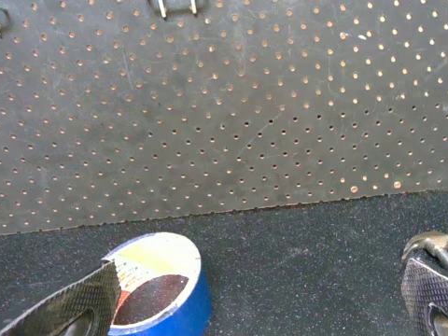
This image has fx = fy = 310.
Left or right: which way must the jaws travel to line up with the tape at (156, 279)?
Left.
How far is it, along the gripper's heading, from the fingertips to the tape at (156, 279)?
About 12.3 cm.
